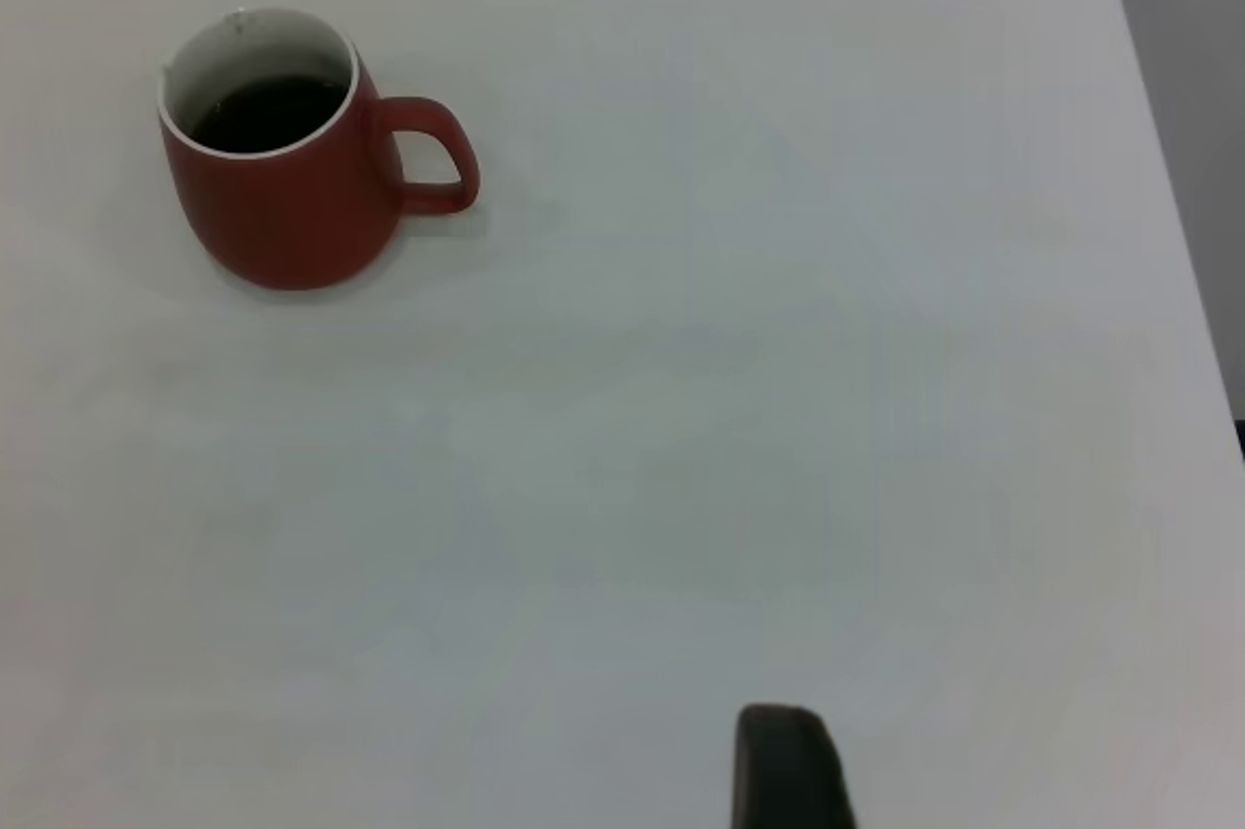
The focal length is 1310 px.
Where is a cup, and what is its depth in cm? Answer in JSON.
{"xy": [287, 179], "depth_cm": 52.5}
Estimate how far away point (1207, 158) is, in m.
1.115
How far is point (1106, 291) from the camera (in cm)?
58.7
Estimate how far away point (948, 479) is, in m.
0.543
